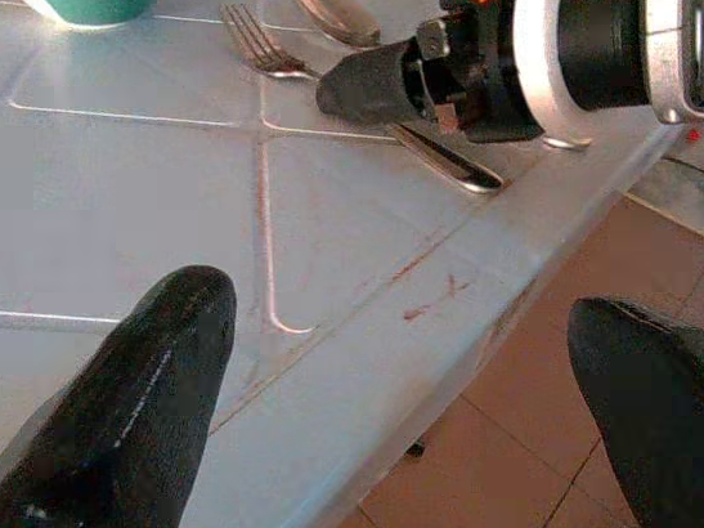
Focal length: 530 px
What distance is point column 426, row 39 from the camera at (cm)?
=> Roughly 16.9 cm from the viewpoint.
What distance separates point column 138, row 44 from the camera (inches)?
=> Around 10.7 in.
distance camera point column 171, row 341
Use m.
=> Maybe 0.073 m.
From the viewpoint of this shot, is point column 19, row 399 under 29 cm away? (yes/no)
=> yes
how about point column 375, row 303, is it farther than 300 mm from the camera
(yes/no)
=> no
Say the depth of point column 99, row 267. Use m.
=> It's roughly 0.161 m from the lens.
